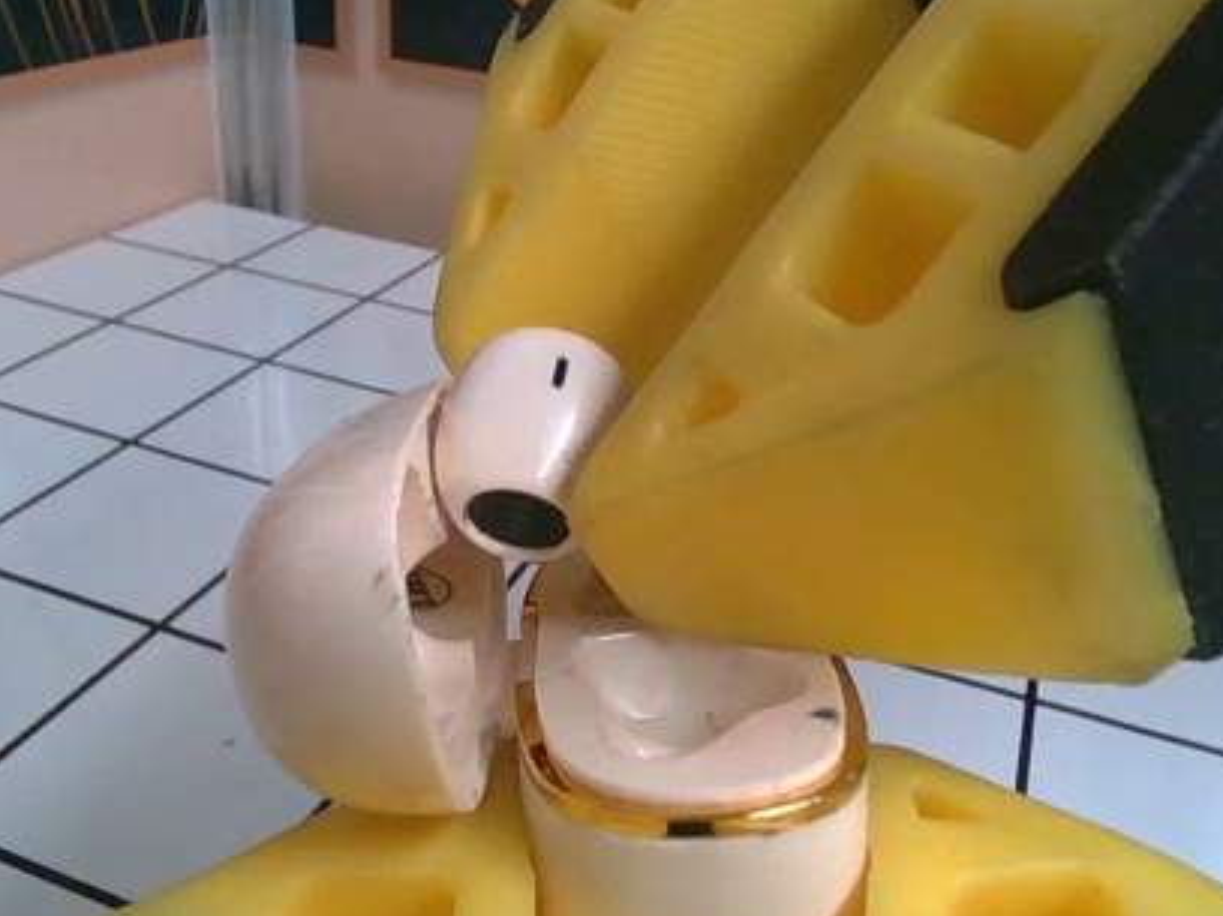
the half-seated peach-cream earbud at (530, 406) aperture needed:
0.4 inches
